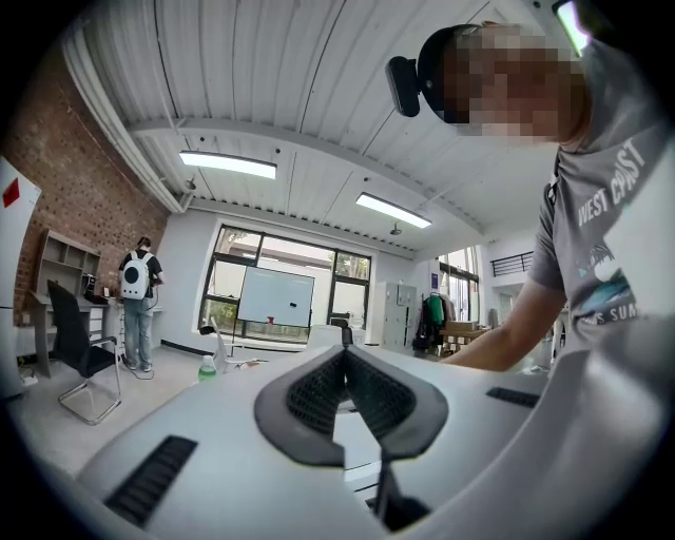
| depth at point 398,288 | 334.5 cm |
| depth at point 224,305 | 283.8 cm |
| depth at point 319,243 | 364.5 cm |
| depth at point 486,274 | 617.9 cm |
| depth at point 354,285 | 383.4 cm |
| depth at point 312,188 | 227.8 cm |
